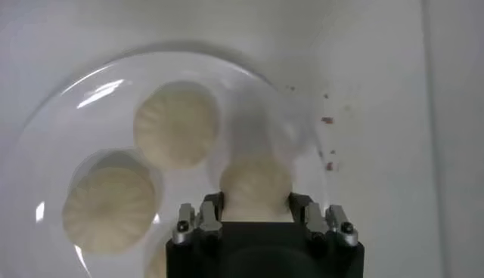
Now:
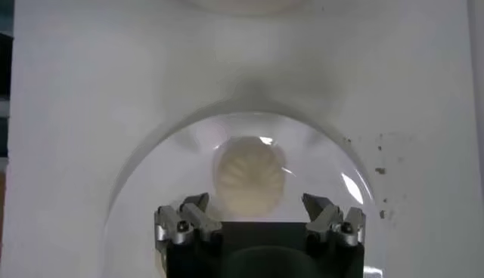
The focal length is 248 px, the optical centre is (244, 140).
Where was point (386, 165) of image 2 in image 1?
[333, 114]
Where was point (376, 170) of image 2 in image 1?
[323, 119]
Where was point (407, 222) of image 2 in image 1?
[356, 174]
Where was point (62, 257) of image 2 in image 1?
out of view
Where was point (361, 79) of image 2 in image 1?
[304, 22]
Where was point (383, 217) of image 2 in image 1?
[330, 169]
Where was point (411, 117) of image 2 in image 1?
[359, 63]
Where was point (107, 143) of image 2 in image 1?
[8, 93]
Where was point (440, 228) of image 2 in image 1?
[389, 179]
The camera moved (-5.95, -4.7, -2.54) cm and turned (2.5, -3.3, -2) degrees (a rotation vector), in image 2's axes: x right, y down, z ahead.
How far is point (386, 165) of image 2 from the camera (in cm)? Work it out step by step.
In image 1: (333, 114)
Lens distortion: small
Corrected for the turn = (333, 114) rotated by (-2.5, 3.3, 2) degrees = (350, 128)
Disparity in y = 128 − 165 = -37 px
Pixels from centre = 128 − 140 = -12 px
Depth = (focal length × move down − pixels from centre × move ahead) / disparity = (248 × (-4.7) − (-12) × (-2.54)) / (-37) = (-1165.6 − 30.48) / (-37) = -1196.08 / (-37) = 32.3 cm
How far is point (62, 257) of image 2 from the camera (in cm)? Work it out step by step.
In image 1: out of view, so can't triangulate
Estimated depth ≈ 27.1 cm
